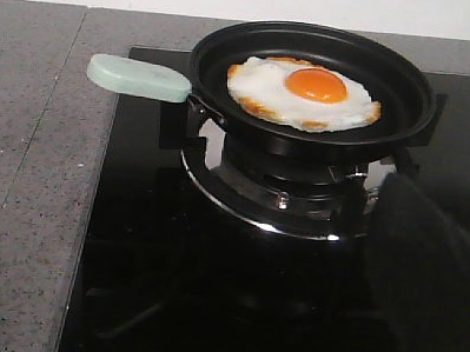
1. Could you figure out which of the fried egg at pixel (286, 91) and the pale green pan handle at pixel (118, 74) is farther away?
the fried egg
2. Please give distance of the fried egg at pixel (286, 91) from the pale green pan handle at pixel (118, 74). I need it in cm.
approx 13.8 centimeters
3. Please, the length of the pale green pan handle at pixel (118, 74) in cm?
About 6.3 centimeters.
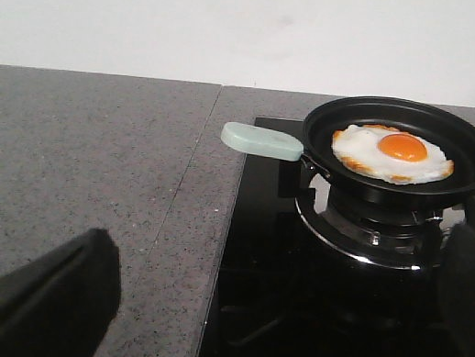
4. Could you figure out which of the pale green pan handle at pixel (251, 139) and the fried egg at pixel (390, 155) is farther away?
the fried egg
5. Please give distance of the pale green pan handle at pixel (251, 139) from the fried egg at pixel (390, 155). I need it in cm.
approx 13.9 centimeters
